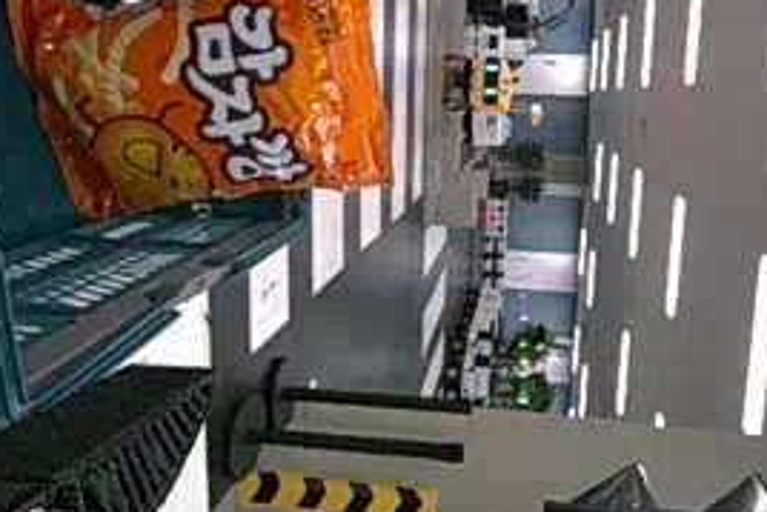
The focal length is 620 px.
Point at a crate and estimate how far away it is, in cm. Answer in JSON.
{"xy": [61, 290], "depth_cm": 31.0}
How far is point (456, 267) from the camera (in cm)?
979.4
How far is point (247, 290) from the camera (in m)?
2.454
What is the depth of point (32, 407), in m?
0.211
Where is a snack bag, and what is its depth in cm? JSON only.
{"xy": [210, 98], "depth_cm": 38.7}
